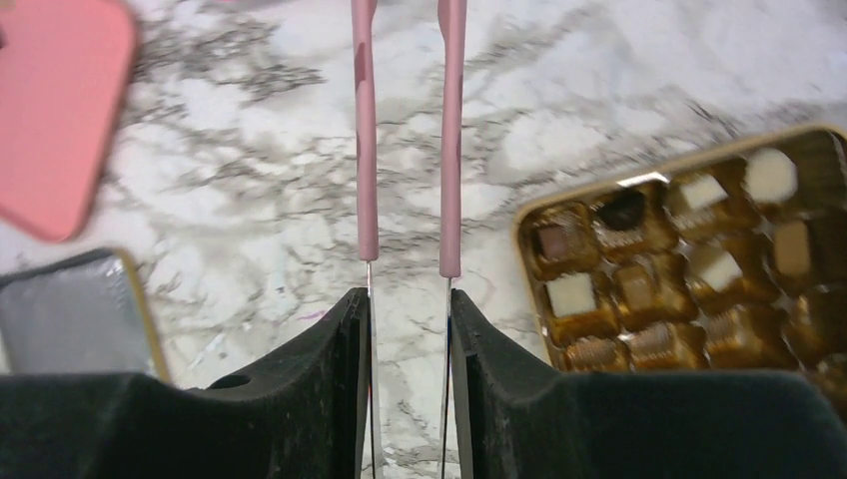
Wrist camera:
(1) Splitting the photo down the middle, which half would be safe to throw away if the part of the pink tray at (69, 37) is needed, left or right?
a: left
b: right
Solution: b
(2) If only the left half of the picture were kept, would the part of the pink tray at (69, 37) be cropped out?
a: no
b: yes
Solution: a
